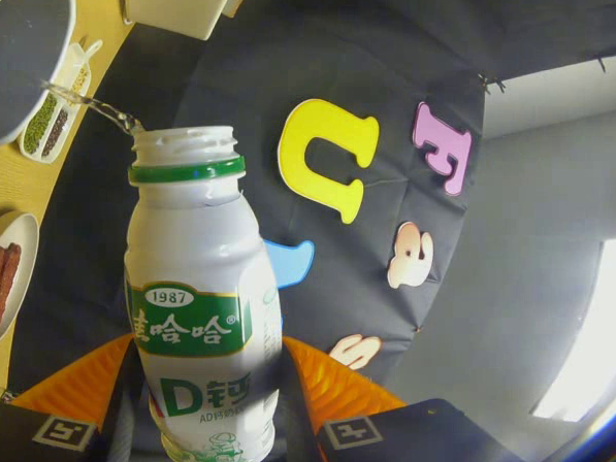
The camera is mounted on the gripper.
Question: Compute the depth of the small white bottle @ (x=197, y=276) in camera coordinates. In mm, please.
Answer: 95mm.

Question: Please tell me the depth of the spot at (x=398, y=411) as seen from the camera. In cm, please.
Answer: 8.3cm.

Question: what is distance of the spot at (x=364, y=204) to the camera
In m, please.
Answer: 1.038m.

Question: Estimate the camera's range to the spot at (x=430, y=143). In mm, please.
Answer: 1190mm.

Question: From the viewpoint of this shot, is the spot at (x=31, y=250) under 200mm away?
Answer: No.

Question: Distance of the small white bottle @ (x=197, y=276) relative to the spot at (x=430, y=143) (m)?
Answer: 1.266m.

